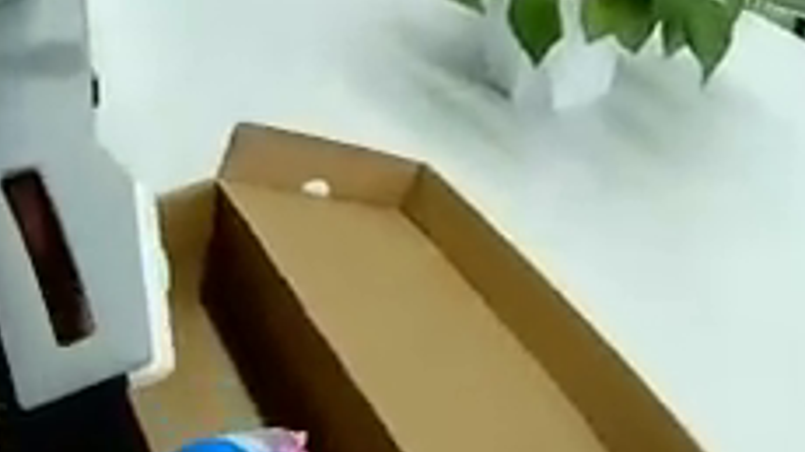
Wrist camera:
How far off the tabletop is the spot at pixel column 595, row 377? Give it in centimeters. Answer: 3.4 centimetres
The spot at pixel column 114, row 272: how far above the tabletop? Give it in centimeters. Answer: 27.2 centimetres
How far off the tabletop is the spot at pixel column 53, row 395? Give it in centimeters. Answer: 26.2 centimetres
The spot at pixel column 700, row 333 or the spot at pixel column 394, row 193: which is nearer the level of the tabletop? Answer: the spot at pixel column 700, row 333
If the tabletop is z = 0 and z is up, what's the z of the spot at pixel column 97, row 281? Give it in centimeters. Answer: 27.1 centimetres
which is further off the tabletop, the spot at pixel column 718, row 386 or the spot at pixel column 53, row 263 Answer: the spot at pixel column 53, row 263
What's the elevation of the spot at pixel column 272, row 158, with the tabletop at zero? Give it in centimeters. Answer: 9.2 centimetres
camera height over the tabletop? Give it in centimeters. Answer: 33.7 centimetres
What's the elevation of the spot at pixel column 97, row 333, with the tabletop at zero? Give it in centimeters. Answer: 26.6 centimetres
